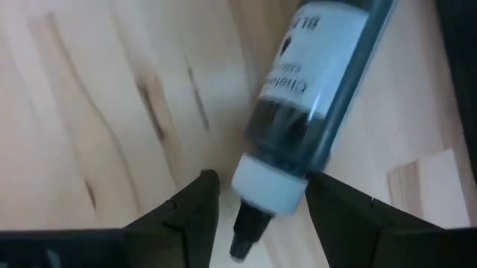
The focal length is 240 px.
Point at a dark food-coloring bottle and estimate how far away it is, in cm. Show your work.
Position in the image: (330, 40)
Endpoints: (256, 106), (334, 138)
Span in pixels = sqrt((334 - 256)^2 + (138 - 106)^2) = 84 px
Physical span: about 3.0 cm
Distance from the camera = focal length * physical span / span in pixels = 240 * 3.0 / 84 = 8.6 cm
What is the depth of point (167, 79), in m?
0.107
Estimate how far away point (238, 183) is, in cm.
9.0
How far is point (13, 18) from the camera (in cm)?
9.9
